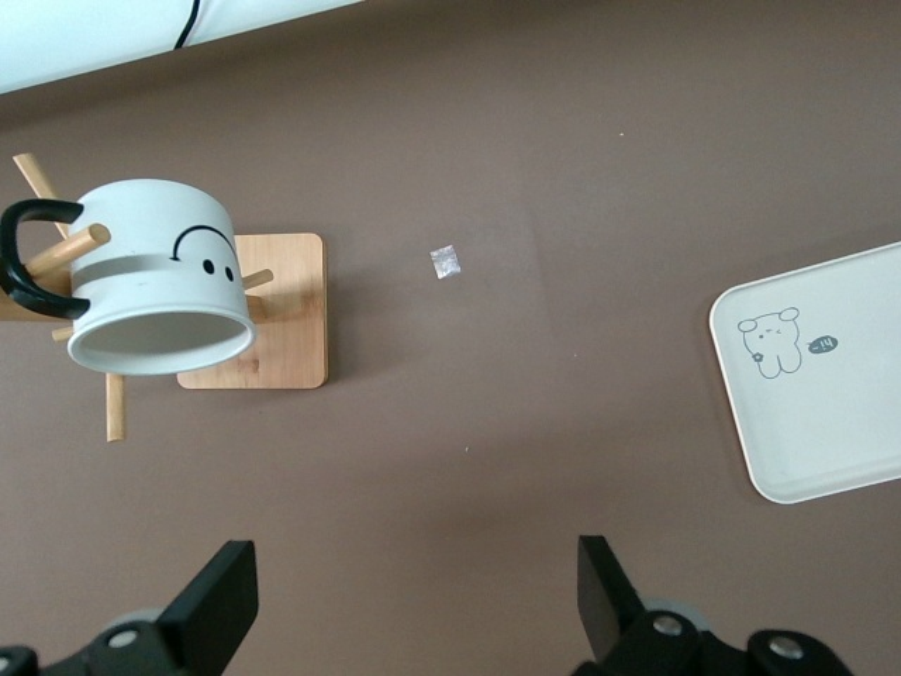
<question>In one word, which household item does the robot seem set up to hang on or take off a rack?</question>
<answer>Mug</answer>
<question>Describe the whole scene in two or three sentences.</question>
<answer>A white mug with a black handle and a simple smiley face hangs upside down on a wooden peg rack at the left of a brown surface. A white tray with a cartoon animal drawing lies at the right, and a small shiny silver square sits between them. Two black gripper fingers reach in from the bottom edge.</answer>
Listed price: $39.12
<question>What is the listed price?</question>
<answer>The listed price is $39.12.</answer>
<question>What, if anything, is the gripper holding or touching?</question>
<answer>The gripper isn't holding or touching anything.</answer>
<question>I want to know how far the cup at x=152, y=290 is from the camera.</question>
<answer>27.5 centimeters.</answer>
